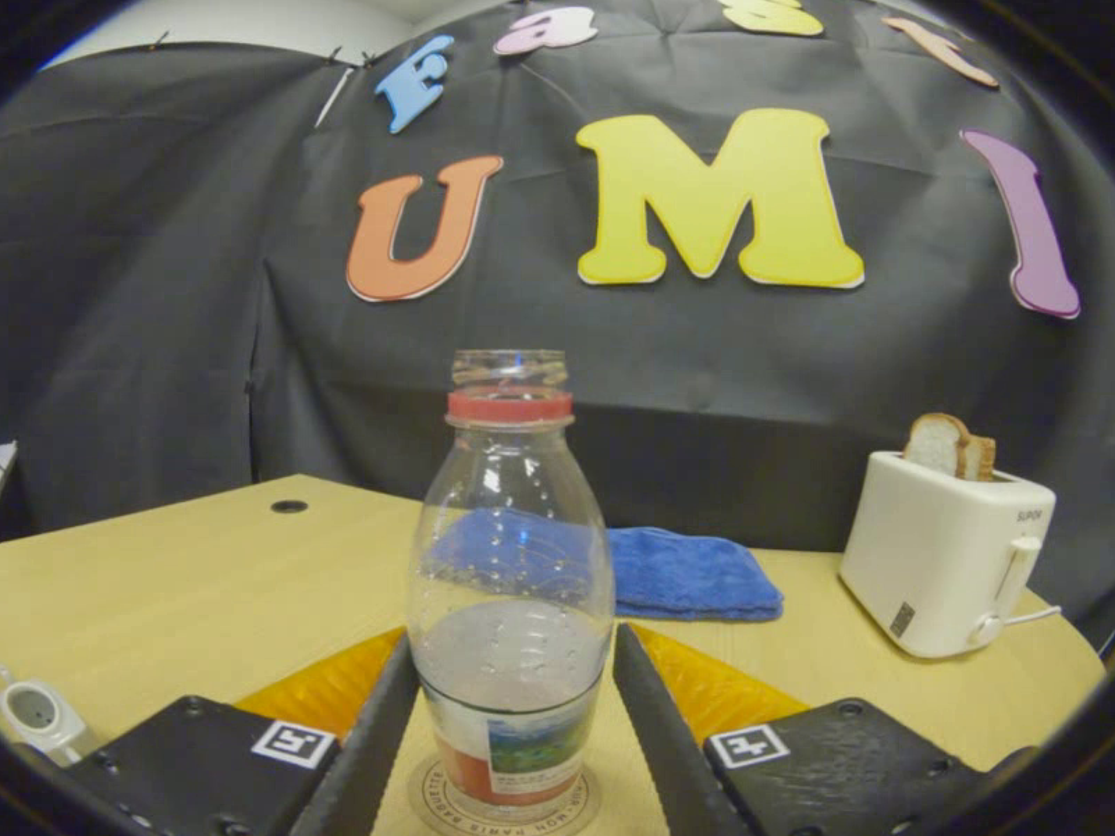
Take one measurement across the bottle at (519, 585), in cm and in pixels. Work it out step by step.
Real span ≈ 5.4 cm
Edges: (409, 585), (613, 585)
Span in the image = 613 - 409 = 204 px
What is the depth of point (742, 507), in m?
0.523
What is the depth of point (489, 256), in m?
0.620
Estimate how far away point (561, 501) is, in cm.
11.1
